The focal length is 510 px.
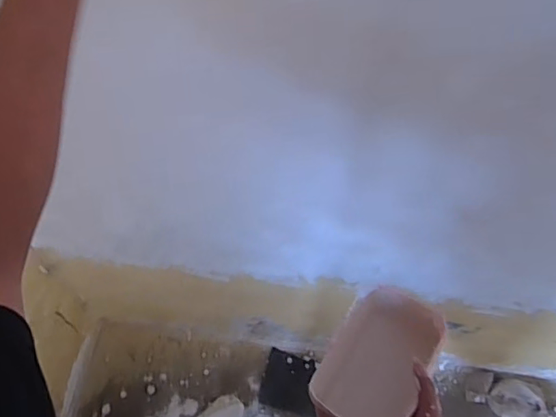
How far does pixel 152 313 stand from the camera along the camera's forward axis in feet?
5.364

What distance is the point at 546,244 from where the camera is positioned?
1121 millimetres

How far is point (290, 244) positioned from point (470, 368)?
91.0 cm

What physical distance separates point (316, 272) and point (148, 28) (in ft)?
2.039

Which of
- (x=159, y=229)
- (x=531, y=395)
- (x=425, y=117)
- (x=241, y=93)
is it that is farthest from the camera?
(x=531, y=395)

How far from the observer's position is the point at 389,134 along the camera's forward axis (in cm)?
79.5

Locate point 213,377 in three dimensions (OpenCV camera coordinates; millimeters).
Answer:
(-203, 513, 1622)

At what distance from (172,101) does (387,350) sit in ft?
1.725

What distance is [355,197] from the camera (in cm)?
90.0

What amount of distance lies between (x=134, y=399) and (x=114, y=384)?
0.250 ft

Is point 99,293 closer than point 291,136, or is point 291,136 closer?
point 291,136

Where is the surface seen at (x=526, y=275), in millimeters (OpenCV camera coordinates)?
(544, 143, 1183)

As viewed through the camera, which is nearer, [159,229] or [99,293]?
[159,229]

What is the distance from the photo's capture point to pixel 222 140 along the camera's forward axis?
0.909 m

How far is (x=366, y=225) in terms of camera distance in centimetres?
96.6

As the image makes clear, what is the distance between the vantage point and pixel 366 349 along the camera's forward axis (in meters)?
0.718

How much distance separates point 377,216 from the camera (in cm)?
92.7

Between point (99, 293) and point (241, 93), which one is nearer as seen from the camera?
point (241, 93)

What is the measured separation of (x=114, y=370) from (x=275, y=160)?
3.428 ft

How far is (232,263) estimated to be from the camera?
1.144 m

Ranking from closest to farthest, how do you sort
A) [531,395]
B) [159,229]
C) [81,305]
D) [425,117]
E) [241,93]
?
[425,117]
[241,93]
[159,229]
[81,305]
[531,395]

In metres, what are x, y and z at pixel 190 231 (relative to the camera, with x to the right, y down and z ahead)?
(-0.185, 0.045, 1.075)

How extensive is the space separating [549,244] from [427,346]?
0.578 m
